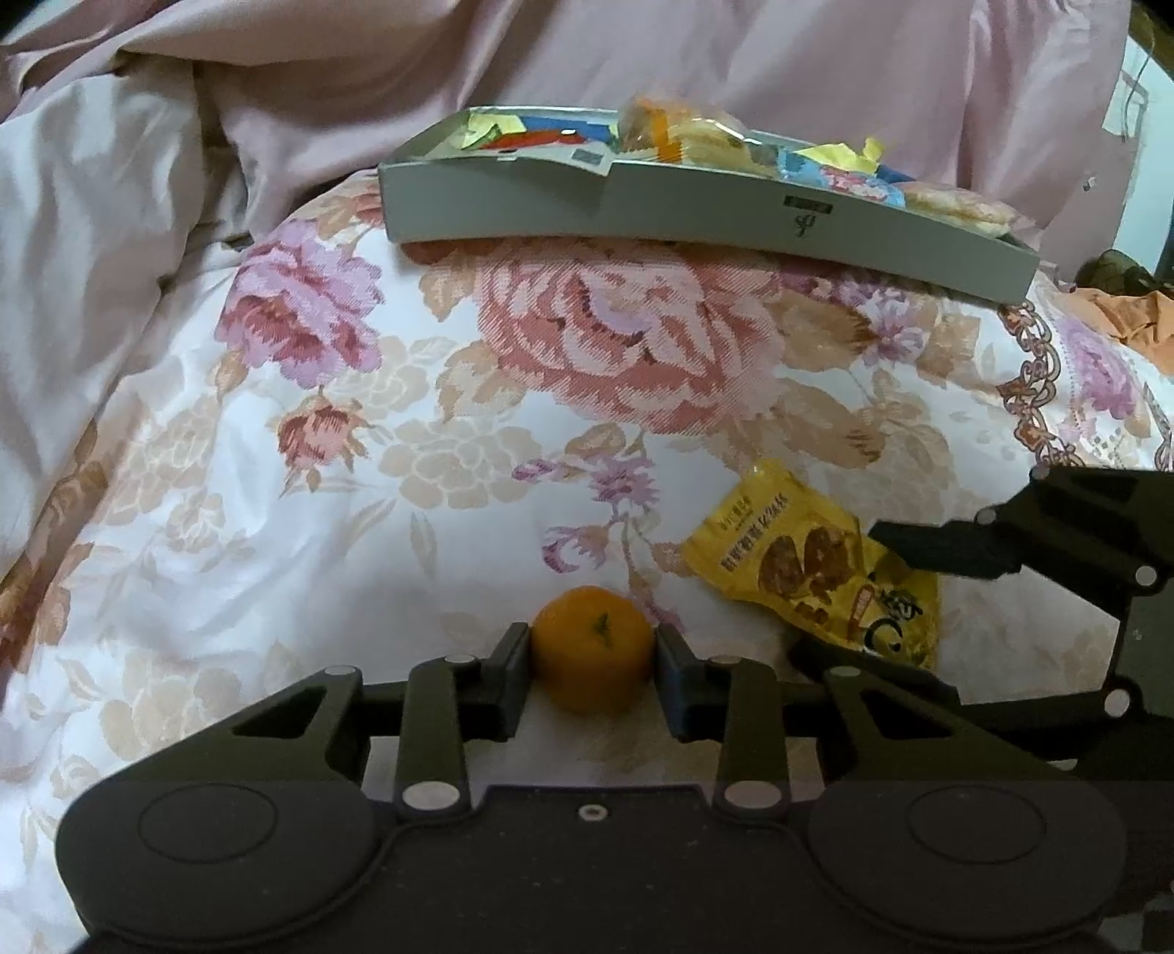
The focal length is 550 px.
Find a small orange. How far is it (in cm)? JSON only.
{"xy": [593, 654], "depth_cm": 13.2}
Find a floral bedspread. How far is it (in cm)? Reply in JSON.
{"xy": [367, 470], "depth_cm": 20.8}
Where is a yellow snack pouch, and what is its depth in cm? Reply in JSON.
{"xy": [808, 566], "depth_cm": 17.7}
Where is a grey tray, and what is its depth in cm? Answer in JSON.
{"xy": [698, 213], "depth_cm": 20.4}
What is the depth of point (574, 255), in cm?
23.6
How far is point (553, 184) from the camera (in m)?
0.191
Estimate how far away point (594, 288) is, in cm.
24.3
